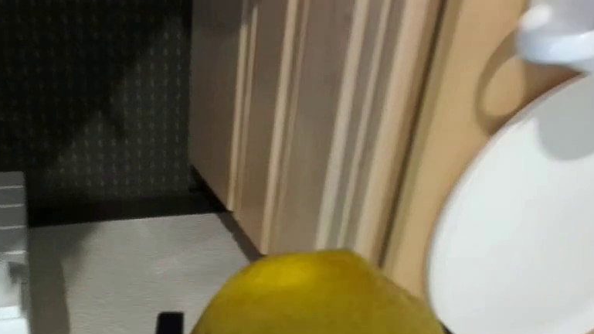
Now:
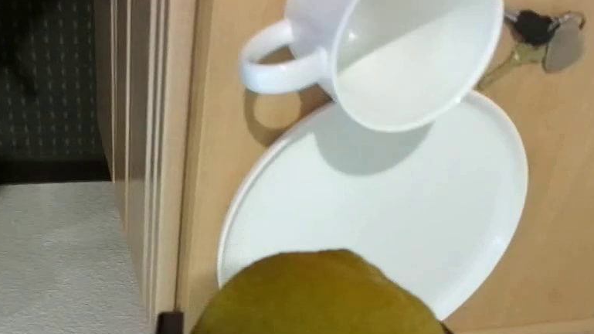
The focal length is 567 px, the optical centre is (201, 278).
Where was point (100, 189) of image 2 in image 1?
[192, 221]
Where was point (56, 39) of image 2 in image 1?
[147, 82]
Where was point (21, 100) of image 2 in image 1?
[111, 141]
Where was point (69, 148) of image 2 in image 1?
[155, 187]
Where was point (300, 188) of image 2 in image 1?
[515, 174]
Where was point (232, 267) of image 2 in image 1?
[439, 258]
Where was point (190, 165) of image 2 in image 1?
[406, 158]
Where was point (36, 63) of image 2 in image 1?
[127, 105]
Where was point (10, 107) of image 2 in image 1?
[101, 149]
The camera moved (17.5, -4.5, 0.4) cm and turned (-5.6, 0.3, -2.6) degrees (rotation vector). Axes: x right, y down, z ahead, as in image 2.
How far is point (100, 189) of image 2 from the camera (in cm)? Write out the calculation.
Same point in image 1: (192, 221)
Lens distortion: small
With the camera's turn undone = (192, 221) rotated by (5.6, -0.3, 2.6) degrees = (193, 164)
Parallax in x = 193 − 100 = 93 px
Pixels from centre = 193 − 201 = -8 px
Depth = (focal length × move right − pixels from centre × move ahead) / parallax = (567 × 17.5 − (-8) × 0.4) / 93 = (9922.5 − (-3.2)) / 93 = 9925.7 / 93 = 106.7 cm
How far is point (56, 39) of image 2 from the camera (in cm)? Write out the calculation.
Same point in image 1: (147, 82)
Lens distortion: small
With the camera's turn undone = (147, 82) rotated by (5.6, -0.3, 2.6) degrees = (152, 15)
Parallax in x = 152 − 56 = 96 px
Pixels from centre = 152 − 201 = -49 px
Depth = (focal length × move right − pixels from centre × move ahead) / parallax = (567 × 17.5 − (-49) × 0.4) / 96 = (9922.5 − (-19.6)) / 96 = 9942.1 / 96 = 103.6 cm
